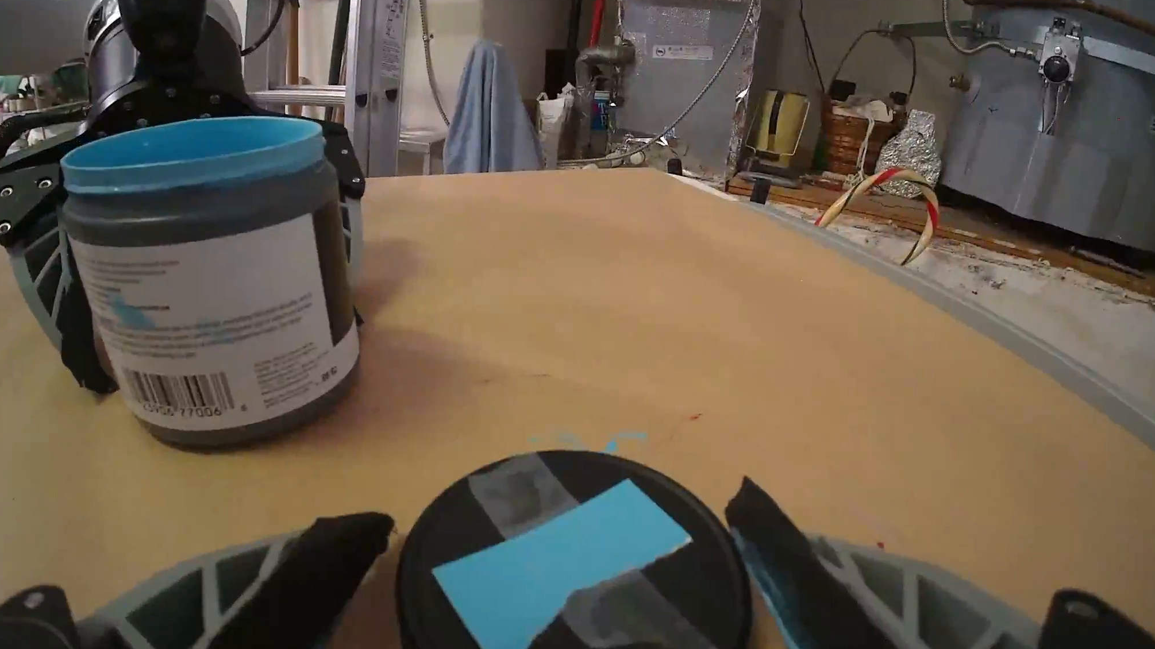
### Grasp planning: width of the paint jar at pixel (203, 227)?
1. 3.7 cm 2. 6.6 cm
2

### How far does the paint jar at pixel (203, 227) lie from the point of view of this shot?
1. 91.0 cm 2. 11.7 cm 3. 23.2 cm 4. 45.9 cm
2

